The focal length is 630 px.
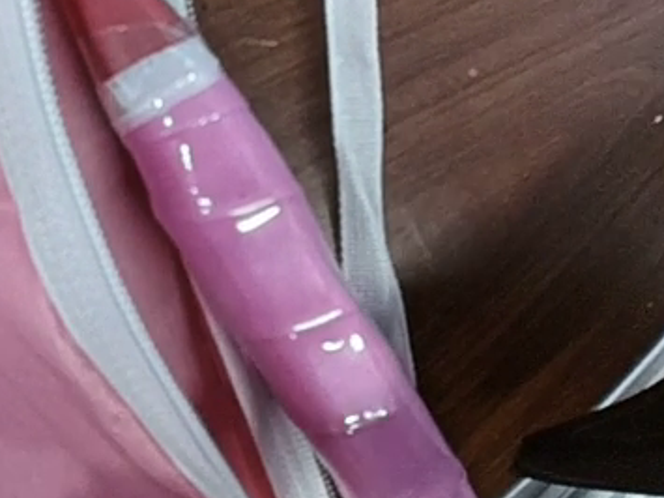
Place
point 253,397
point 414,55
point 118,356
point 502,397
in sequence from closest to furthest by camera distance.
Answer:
point 118,356 < point 253,397 < point 414,55 < point 502,397

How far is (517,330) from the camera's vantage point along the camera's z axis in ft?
0.581

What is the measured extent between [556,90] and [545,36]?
0.017 meters

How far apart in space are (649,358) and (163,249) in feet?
0.585

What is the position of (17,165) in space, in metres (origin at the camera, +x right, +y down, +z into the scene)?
(-0.053, -0.014, 0.096)

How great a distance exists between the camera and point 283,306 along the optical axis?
11.6cm

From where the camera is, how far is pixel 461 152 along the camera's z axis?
0.534 feet

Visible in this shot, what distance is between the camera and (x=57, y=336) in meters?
0.108

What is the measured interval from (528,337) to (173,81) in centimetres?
12.6

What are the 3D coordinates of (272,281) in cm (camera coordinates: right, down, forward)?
(-1.1, 0.6, 11.5)

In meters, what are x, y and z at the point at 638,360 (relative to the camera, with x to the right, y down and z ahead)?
(0.111, 0.040, 0.207)

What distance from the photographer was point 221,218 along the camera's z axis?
11.2 cm

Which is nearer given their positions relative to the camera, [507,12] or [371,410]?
[371,410]

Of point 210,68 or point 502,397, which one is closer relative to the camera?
point 210,68

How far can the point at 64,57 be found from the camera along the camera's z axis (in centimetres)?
11.2

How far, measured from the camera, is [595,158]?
7.37 inches

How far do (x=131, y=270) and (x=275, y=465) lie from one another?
54mm

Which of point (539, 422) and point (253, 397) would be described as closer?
point (253, 397)

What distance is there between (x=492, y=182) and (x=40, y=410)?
0.126 metres

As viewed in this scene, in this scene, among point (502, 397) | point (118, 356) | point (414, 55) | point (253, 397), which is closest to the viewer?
point (118, 356)

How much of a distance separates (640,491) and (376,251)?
0.084m

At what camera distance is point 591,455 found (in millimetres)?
133

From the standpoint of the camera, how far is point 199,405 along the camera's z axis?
13.1cm
